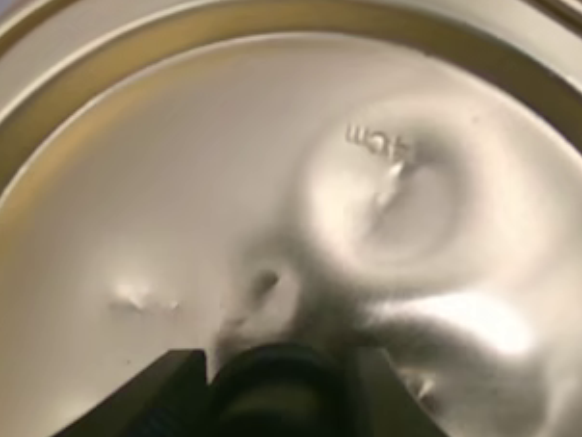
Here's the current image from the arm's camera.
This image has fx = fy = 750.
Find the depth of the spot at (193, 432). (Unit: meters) That's 0.12m.
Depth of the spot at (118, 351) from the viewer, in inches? Looks like 6in.
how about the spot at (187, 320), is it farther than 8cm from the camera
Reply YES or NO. YES.
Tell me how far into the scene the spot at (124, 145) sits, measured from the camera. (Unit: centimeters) Around 16cm.
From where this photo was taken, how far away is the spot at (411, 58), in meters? Looks like 0.15m.
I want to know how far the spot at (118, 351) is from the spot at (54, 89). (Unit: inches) Just about 2in.
